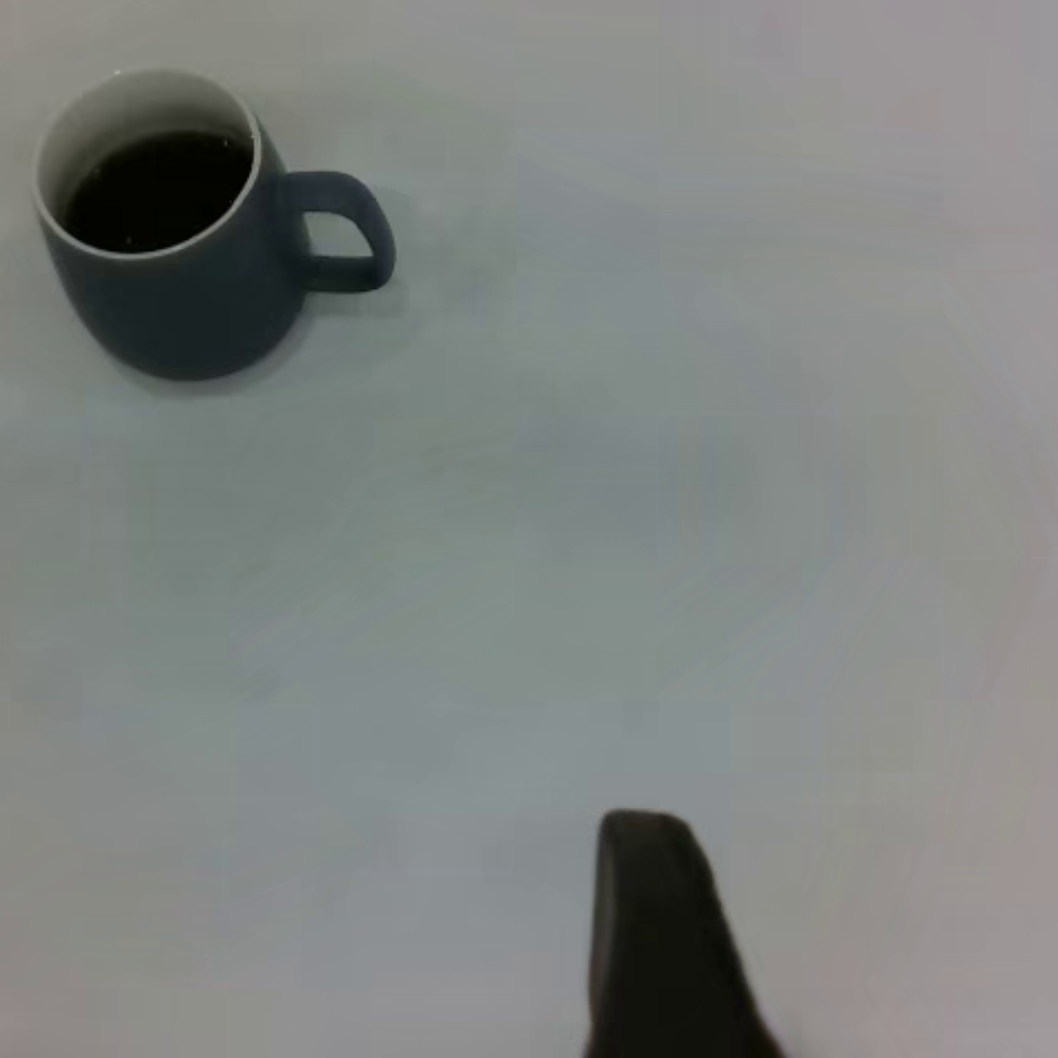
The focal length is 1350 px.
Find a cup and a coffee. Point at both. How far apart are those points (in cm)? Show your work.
Cup: at (188, 310), depth ≈ 48.9 cm
Coffee: at (163, 188), depth ≈ 52.6 cm
Difference across the image ≈ 5.5 cm
Depth difference = 52.6 − 48.9 = 3.7 cm
Straight-line distance = √(difference across the image² + depth difference²) = √(5.5² + 3.7²) = 6.6 cm
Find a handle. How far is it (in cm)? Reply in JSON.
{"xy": [312, 190], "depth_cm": 49.3}
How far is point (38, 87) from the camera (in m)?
0.598
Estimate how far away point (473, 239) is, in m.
0.549
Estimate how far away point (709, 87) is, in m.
0.568
